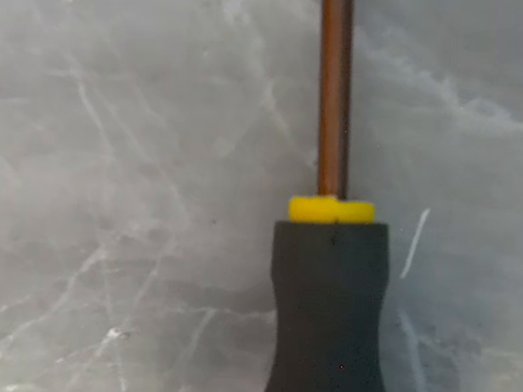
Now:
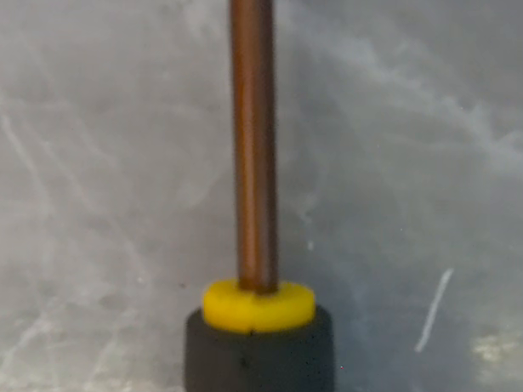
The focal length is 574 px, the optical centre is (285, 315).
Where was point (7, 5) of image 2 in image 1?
[87, 0]
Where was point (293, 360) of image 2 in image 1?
moved
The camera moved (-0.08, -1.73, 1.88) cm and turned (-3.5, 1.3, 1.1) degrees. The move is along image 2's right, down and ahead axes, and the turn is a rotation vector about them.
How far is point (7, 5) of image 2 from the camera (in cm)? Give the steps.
In image 1: (87, 0)
Lens distortion: small, but non-square pixels can throw off triangulation
Depth ≈ 7.1 cm
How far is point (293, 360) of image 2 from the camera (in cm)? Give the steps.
In image 1: it moved, so can't triangulate
Depth ≈ 6.8 cm
